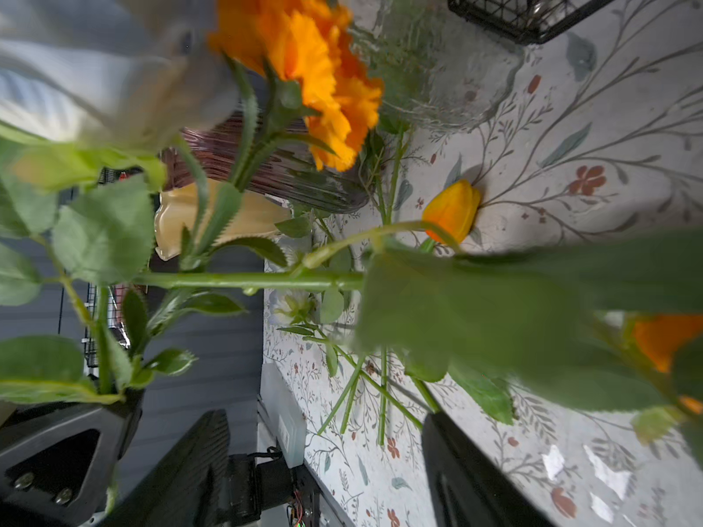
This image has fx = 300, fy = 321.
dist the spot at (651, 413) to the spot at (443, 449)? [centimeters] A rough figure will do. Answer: 14 centimeters
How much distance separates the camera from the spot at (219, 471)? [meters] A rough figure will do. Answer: 0.09 meters
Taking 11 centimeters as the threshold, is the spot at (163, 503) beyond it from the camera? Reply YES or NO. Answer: NO
